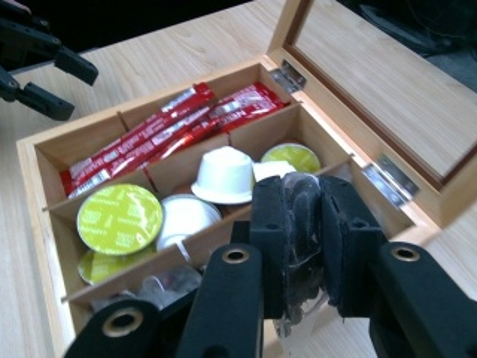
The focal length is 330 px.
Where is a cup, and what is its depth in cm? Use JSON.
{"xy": [222, 185], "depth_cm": 23.8}
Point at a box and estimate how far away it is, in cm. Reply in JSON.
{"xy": [355, 115], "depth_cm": 24.9}
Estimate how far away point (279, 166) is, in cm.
25.4
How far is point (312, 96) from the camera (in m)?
0.279
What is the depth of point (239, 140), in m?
0.268
